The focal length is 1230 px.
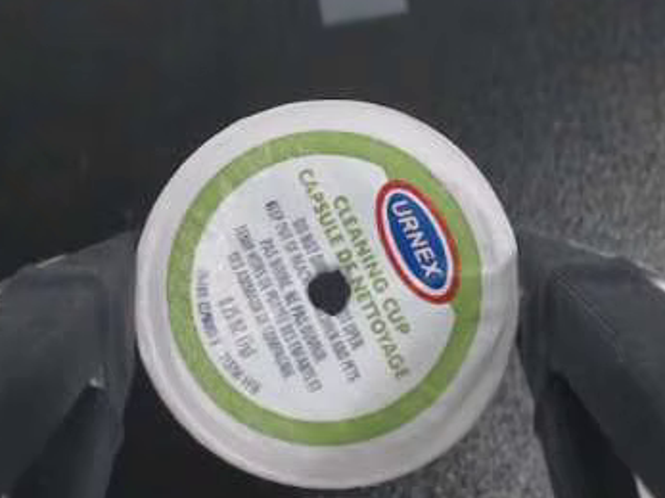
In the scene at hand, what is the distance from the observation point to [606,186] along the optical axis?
0.833ft

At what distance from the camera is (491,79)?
10.22 inches

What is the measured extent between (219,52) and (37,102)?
0.131 feet

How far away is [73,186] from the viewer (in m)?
0.255

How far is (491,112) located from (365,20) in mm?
34

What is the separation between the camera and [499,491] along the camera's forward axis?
0.786 feet

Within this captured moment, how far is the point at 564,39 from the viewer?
26.2 cm

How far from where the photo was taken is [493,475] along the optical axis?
240 mm

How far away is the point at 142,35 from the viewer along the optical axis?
262mm

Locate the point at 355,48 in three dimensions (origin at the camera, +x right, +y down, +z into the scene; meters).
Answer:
(0.005, -0.043, 0.261)

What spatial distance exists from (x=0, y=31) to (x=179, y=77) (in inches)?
1.58

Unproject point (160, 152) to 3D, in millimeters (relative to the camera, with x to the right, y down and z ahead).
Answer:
(-36, -20, 256)

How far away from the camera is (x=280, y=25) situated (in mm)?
262

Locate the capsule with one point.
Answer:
(328, 292)

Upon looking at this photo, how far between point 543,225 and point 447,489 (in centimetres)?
5.7
